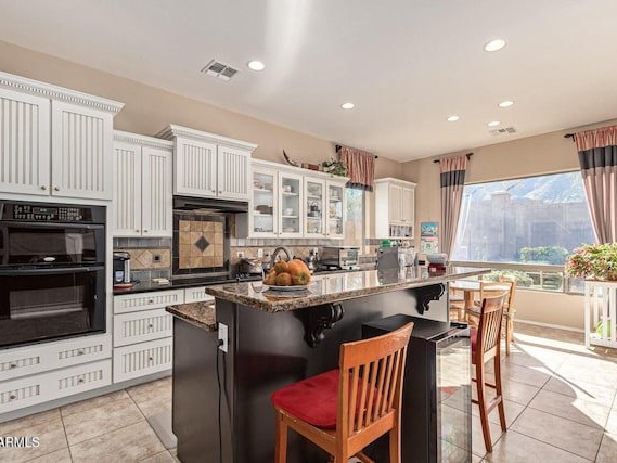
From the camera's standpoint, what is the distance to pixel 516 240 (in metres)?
5.64

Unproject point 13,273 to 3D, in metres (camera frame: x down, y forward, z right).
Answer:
(0.30, 2.42, -2.12)

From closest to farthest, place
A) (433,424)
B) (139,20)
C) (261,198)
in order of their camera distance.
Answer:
1. (433,424)
2. (139,20)
3. (261,198)

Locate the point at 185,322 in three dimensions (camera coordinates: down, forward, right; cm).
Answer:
(52, 194, -71)

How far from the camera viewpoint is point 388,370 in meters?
1.40

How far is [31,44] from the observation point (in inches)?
115

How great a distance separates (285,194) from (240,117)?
1.18m

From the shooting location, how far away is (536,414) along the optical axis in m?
2.60

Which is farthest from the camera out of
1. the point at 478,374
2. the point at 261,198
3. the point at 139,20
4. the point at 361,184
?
the point at 361,184

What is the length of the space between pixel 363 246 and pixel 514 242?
2512mm

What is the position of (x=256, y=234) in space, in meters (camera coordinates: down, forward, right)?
(0.04, 4.27, -0.66)

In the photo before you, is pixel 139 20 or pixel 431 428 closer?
pixel 431 428

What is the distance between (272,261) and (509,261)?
5.02m

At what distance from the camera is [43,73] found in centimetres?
306

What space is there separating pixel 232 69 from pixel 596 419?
4.25 metres

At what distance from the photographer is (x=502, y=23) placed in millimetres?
2569

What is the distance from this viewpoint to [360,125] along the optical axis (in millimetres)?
4861

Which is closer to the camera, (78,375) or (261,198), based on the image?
(78,375)

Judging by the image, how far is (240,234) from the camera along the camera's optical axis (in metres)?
4.30

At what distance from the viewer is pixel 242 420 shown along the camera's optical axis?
158cm

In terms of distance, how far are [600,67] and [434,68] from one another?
160cm

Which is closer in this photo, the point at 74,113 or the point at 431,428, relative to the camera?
the point at 431,428

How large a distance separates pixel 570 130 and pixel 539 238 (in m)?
1.66
